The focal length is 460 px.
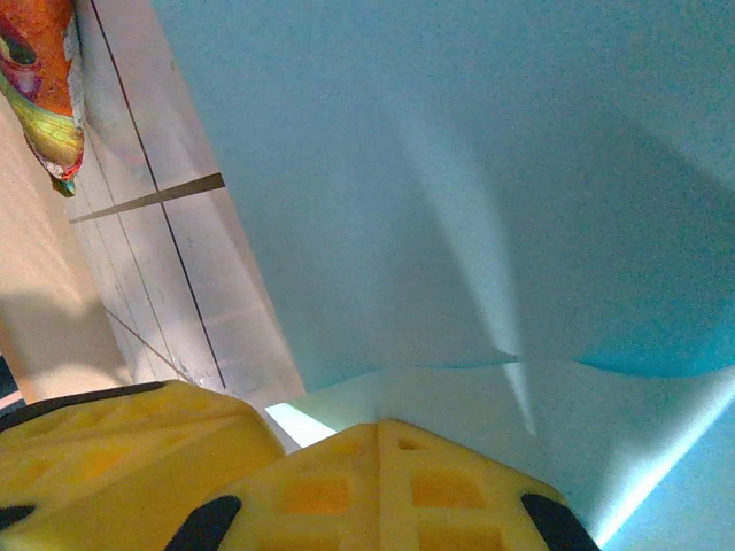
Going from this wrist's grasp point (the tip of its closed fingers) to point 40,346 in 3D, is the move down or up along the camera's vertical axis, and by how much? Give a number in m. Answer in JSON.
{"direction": "down", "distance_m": 0.045}

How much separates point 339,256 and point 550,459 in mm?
49

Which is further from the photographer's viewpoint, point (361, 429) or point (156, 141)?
point (156, 141)

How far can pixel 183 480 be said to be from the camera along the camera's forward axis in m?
0.07

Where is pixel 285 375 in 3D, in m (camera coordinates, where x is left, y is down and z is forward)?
(0.024, 0.028, 0.132)

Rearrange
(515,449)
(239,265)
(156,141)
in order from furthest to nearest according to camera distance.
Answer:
(156,141) → (239,265) → (515,449)

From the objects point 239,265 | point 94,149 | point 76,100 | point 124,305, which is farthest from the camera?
point 124,305

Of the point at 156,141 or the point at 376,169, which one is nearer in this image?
the point at 376,169

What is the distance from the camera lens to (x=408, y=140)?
63 mm

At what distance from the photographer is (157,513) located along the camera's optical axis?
0.236 feet

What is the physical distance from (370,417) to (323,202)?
1.84 inches

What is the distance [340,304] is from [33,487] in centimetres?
6.1

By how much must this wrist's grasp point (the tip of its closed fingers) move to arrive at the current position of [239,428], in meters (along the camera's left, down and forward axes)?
(0.025, -0.007, -0.010)

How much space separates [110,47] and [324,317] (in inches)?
5.23

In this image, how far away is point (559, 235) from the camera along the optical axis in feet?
0.17

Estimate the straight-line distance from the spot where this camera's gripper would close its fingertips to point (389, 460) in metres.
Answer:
0.02

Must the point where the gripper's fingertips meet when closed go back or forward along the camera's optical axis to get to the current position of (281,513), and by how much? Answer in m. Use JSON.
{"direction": "back", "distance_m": 0.032}

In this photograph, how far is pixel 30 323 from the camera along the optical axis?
535 mm

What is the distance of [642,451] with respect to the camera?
0.169 ft

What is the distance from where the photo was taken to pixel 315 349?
10.9 cm

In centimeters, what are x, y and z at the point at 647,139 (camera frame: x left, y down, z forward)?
(-2.5, -1.3, 4.0)

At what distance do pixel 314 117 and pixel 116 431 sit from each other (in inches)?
2.80

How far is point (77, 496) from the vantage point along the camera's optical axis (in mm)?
68

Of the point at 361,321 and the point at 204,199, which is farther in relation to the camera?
the point at 204,199

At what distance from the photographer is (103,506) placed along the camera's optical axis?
6.8 cm

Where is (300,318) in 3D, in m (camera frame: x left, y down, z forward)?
(0.016, 0.009, 0.110)

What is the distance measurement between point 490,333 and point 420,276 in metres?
0.01
